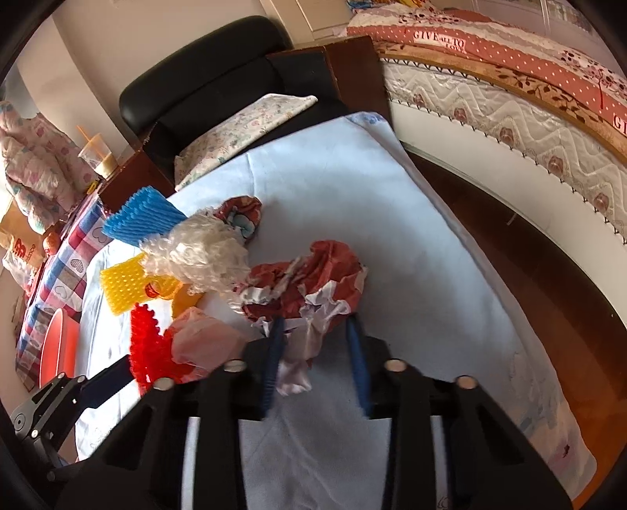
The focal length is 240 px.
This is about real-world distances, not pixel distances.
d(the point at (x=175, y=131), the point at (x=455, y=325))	110.1 cm
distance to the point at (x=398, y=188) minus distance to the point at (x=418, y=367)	6.5 cm
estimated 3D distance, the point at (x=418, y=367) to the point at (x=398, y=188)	13.4 cm
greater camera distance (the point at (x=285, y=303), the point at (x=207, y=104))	the point at (x=207, y=104)
